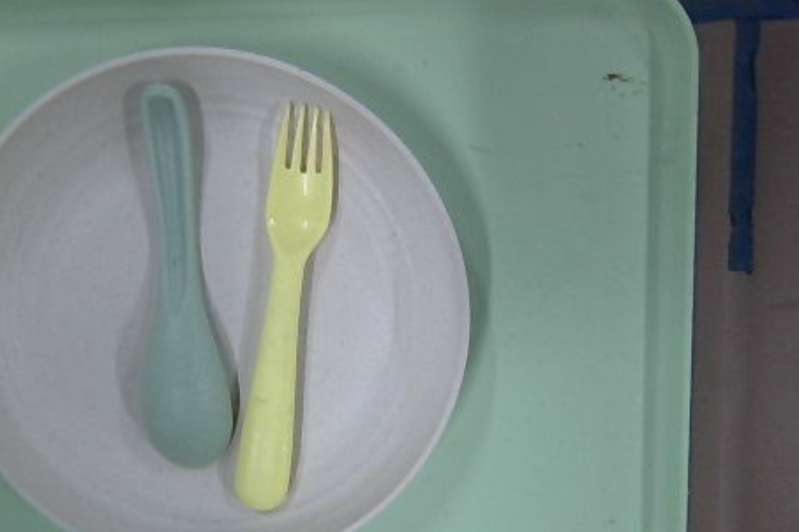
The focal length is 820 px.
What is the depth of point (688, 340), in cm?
33.4
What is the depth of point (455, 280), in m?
0.315
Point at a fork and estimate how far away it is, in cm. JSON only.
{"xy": [304, 169], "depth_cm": 31.9}
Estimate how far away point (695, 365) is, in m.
0.343
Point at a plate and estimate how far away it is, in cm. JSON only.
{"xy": [44, 263], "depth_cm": 32.4}
